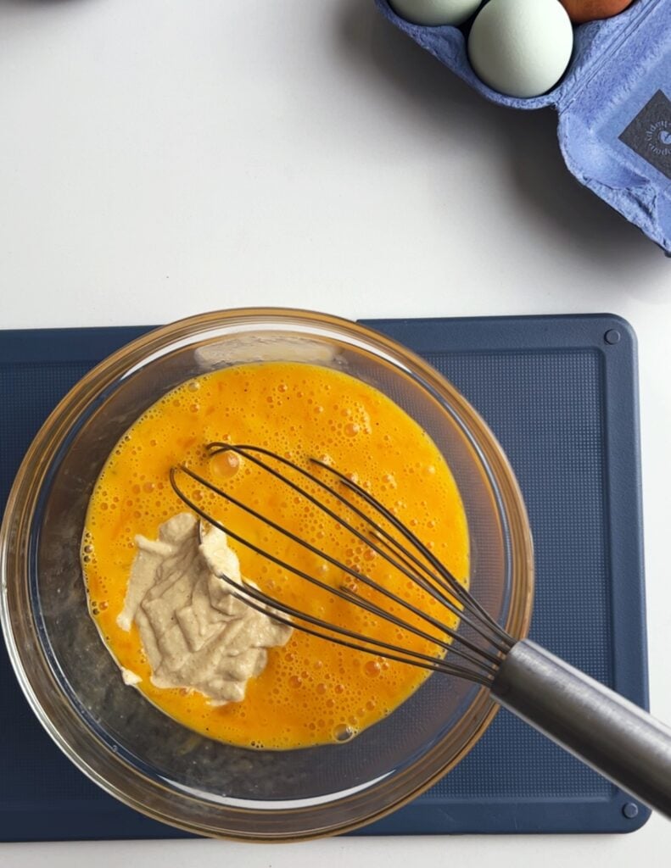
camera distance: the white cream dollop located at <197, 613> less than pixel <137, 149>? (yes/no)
yes
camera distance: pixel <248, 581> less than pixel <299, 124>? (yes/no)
yes
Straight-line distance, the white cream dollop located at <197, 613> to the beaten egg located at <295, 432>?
85 mm
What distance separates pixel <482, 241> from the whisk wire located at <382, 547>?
167 mm
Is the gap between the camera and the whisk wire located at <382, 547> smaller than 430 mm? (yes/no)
no
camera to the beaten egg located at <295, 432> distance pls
613 mm
